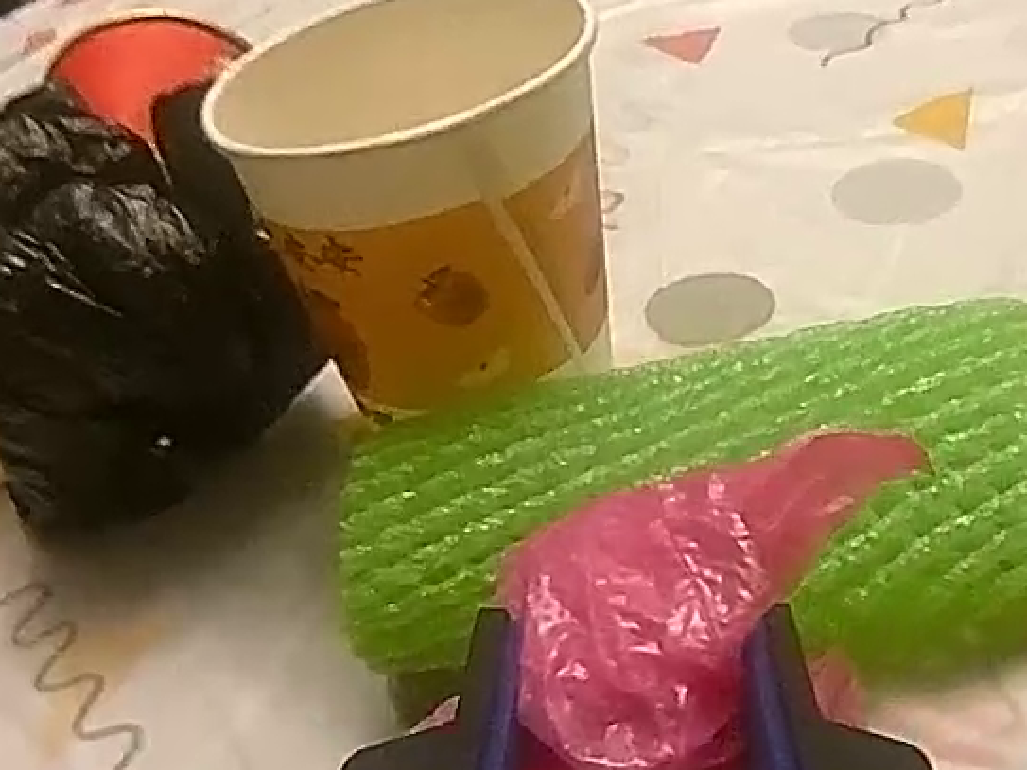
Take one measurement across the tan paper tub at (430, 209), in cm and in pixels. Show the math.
True size ~ 5.8 cm
Edges: (272, 243), (595, 146)
Size in the image = sqrt((595 - 272)**2 + (243 - 146)**2) = 337 px
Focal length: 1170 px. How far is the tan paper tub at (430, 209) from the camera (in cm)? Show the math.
Depth = focal length * true size / size in the image = 1170 * 5.8 / 337 = 20.1 cm
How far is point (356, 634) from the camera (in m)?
0.18
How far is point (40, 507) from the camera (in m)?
0.23
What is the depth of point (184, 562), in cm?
22.7
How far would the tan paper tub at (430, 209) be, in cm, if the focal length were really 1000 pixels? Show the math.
Depth = focal length * true size / size in the image = 1000 * 5.8 / 337 = 17.2 cm
